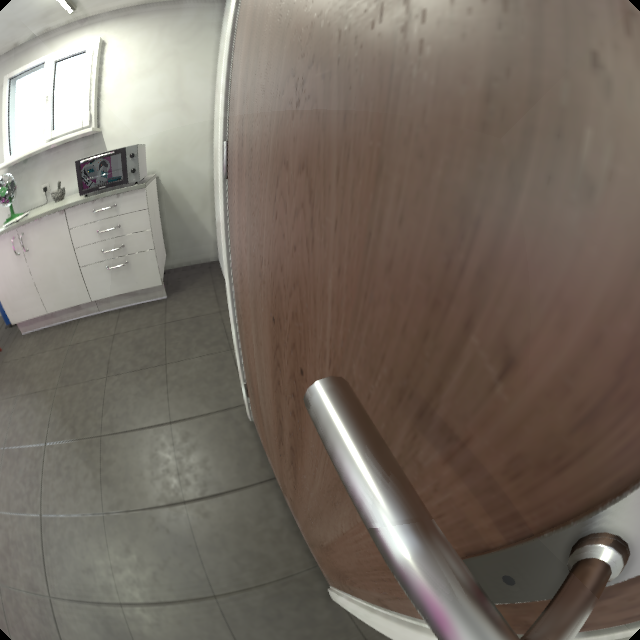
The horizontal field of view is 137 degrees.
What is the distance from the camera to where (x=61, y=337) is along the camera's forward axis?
1339 mm

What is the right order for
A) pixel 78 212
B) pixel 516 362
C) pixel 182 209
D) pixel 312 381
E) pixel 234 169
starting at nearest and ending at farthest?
1. pixel 516 362
2. pixel 312 381
3. pixel 234 169
4. pixel 78 212
5. pixel 182 209

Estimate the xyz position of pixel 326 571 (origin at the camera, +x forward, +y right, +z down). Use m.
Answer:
(0.547, 0.019, 0.746)

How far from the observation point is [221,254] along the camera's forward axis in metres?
2.068

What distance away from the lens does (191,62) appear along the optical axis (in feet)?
3.948

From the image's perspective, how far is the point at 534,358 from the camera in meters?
0.065

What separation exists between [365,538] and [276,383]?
0.909 ft

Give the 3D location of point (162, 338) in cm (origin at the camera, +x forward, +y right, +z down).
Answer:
(149.7, -99.9, 11.7)

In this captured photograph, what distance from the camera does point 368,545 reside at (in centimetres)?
21.8

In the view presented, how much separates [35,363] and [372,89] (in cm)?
230.3

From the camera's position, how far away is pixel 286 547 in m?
0.715

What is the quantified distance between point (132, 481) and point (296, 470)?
0.900 m

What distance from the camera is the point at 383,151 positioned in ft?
0.348

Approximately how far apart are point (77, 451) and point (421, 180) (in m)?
1.560

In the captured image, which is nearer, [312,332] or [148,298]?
[312,332]

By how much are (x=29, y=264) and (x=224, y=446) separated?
1.874m

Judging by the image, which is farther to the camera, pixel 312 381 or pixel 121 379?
pixel 121 379

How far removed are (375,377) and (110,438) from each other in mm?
1385

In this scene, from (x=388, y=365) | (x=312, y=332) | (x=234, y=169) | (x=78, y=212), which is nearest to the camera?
(x=388, y=365)

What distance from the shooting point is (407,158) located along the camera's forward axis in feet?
0.312

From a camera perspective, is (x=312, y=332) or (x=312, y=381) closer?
(x=312, y=332)

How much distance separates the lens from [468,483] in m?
0.095

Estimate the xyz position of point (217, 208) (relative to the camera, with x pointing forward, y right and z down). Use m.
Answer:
(1.890, -0.811, -0.882)
